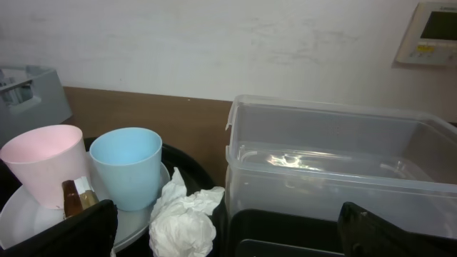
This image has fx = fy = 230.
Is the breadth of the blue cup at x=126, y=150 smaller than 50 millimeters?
no
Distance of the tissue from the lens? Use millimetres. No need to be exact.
225
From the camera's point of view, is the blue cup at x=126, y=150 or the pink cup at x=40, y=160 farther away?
blue cup
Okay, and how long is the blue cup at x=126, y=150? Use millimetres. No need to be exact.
99
